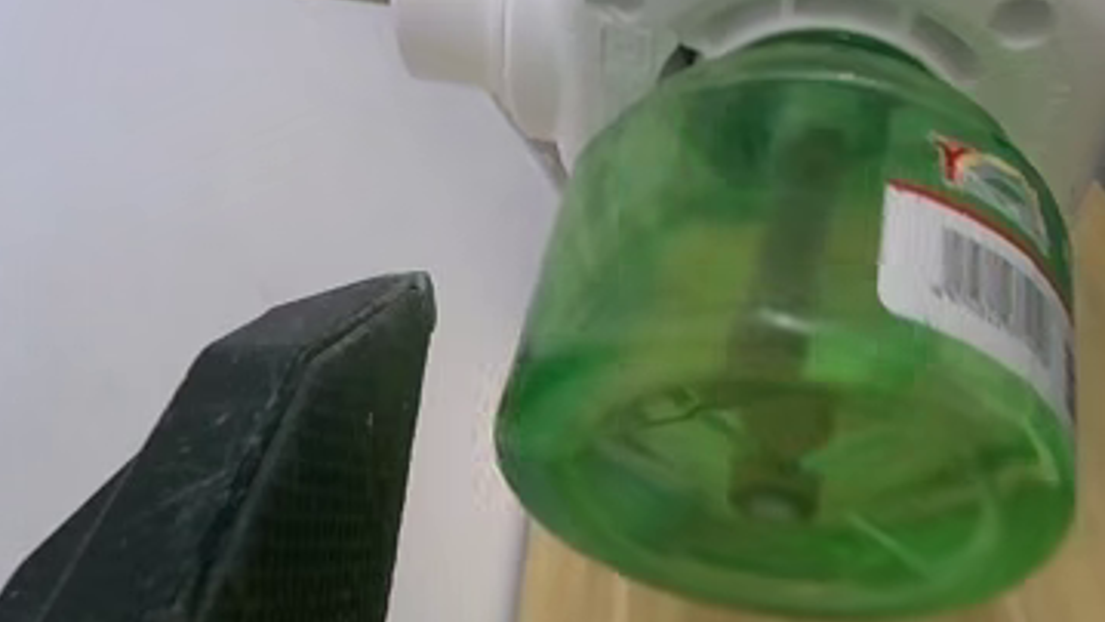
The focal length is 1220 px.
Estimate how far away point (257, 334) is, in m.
0.08
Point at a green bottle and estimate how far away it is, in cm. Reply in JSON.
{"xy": [884, 377], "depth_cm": 8.2}
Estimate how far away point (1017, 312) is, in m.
0.09
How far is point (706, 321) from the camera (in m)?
0.08
